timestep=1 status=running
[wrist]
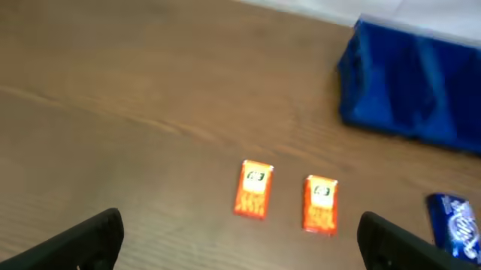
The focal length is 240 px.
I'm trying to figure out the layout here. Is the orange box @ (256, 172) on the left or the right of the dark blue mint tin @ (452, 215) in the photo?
Left.
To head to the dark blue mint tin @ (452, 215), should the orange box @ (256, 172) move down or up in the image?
Down.
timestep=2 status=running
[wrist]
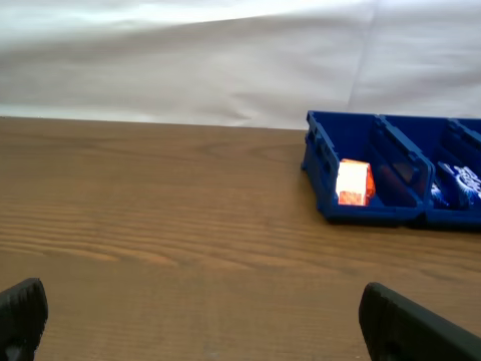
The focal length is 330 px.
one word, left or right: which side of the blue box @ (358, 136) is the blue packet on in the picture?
Right.
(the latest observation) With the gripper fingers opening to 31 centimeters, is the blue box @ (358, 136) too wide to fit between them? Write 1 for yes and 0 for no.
0
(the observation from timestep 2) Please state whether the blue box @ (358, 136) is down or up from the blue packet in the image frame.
Up.
